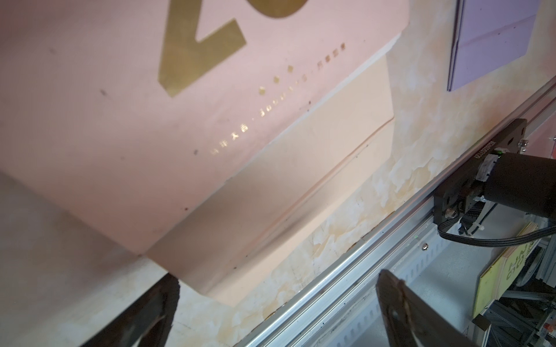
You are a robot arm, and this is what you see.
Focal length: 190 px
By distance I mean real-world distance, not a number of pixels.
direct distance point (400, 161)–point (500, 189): 6.6 inches
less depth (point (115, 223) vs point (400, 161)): point (115, 223)
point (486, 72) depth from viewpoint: 8.1 inches
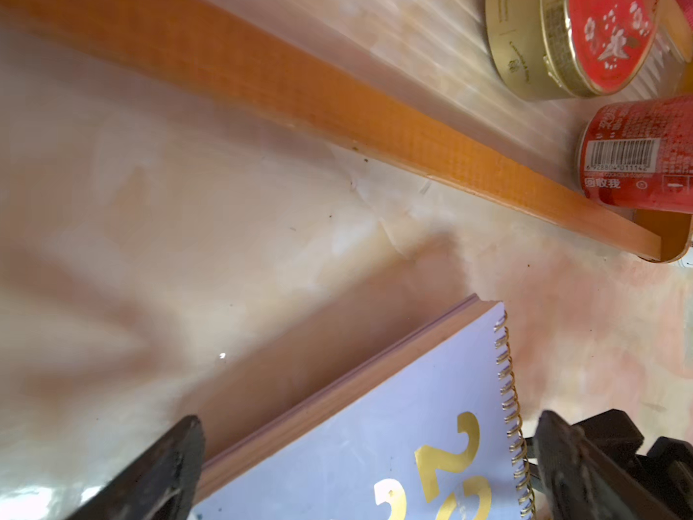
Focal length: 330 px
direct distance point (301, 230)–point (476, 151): 3.2 inches
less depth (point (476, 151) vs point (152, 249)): point (152, 249)
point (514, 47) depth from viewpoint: 5.9 inches
